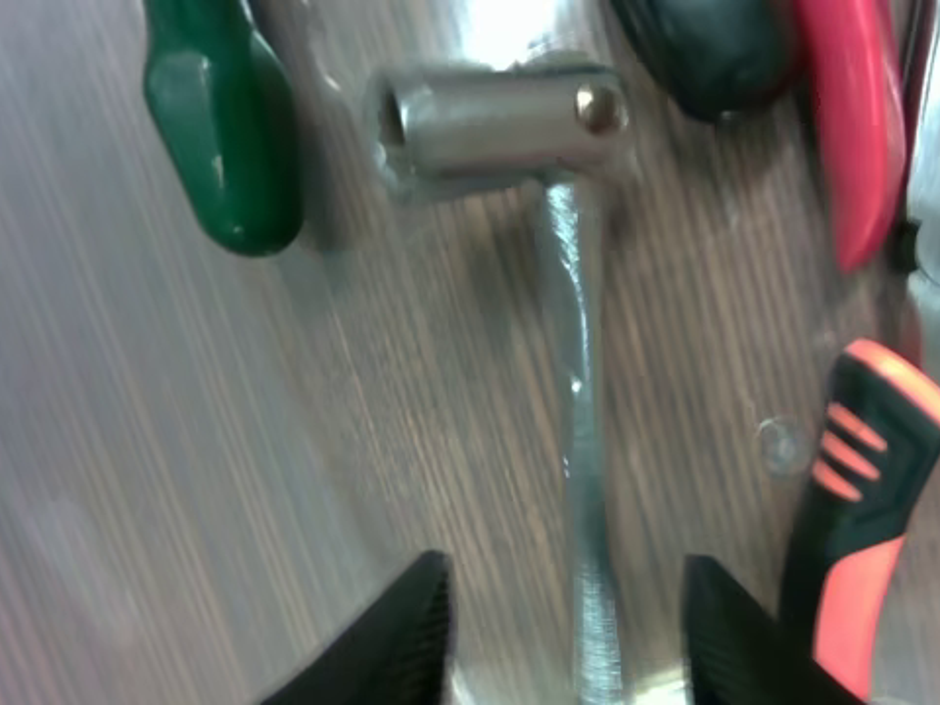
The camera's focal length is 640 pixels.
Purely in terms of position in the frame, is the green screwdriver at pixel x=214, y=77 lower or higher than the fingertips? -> higher
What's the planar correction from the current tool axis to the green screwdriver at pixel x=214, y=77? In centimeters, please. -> left: 5.4 / up: 6.9
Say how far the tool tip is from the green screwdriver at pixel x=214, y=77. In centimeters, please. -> 9.4
